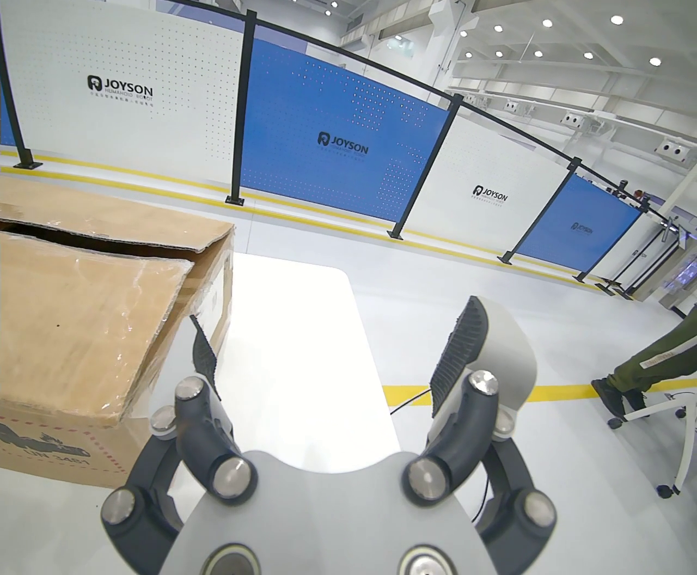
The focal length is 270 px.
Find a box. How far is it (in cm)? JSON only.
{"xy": [100, 278], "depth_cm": 18.3}
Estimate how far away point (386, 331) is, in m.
1.42
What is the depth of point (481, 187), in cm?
231.8
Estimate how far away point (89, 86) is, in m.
1.47
